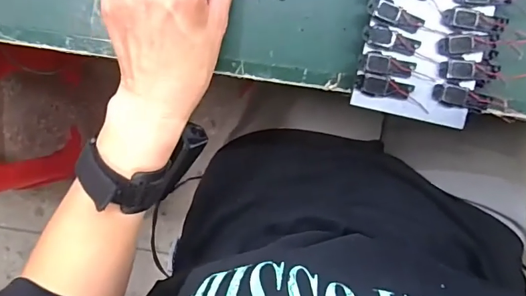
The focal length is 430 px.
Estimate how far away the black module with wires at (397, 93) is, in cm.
30.2
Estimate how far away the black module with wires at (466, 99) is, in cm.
29.9
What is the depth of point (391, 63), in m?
0.299
